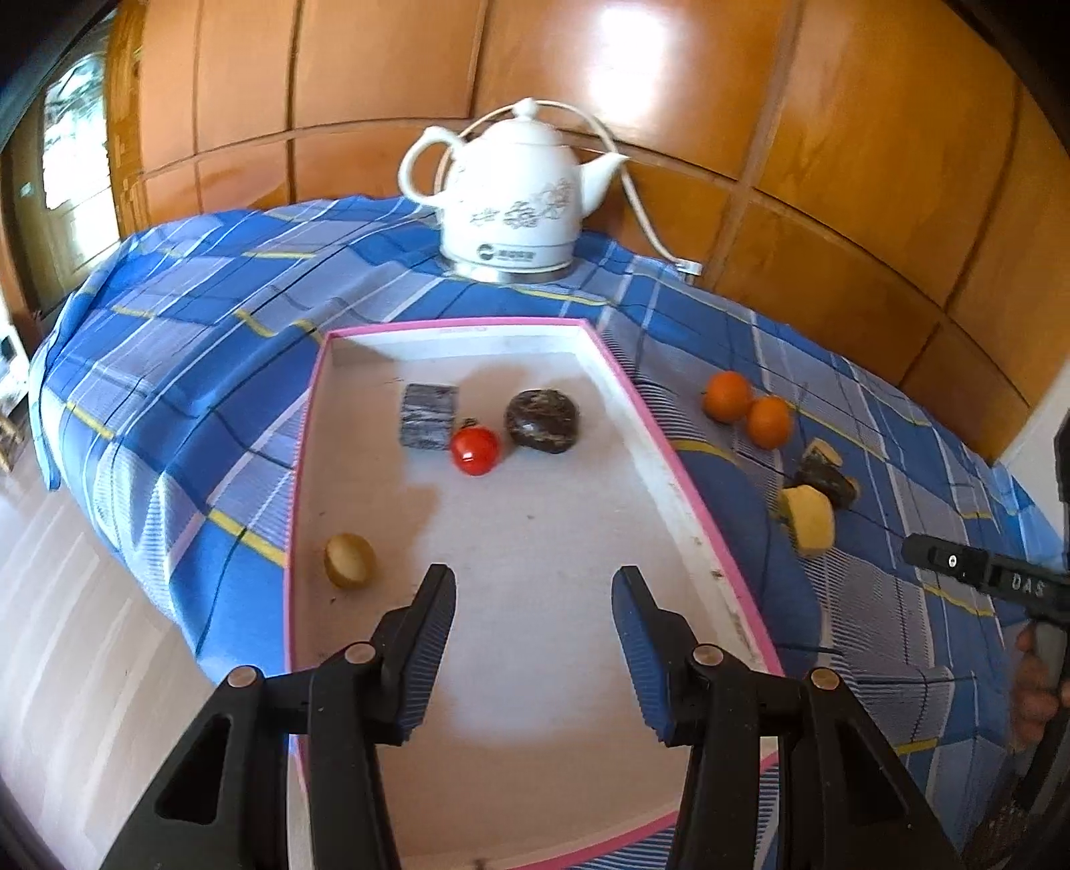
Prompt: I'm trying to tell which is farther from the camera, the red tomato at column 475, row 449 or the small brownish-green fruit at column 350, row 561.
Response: red tomato

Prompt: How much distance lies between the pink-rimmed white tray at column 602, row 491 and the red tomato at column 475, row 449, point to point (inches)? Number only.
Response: 3

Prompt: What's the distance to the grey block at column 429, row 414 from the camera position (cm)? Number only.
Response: 20

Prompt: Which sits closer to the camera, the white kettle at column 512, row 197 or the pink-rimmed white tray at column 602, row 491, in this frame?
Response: pink-rimmed white tray

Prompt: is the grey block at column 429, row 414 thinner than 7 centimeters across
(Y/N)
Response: Y

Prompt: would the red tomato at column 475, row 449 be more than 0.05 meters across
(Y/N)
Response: N

